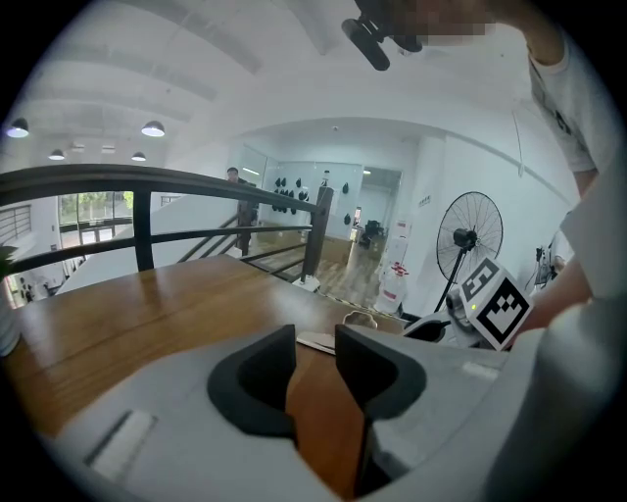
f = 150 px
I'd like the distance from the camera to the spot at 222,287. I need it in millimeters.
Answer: The depth is 309 mm.
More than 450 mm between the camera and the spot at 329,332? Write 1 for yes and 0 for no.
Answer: 0
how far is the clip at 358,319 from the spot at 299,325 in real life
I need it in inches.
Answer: Roughly 4.1 in.
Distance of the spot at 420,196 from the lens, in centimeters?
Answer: Estimated at 190.7 cm.
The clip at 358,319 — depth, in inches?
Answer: 9.2 in from the camera.
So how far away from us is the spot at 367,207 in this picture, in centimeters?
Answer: 390.8 cm.
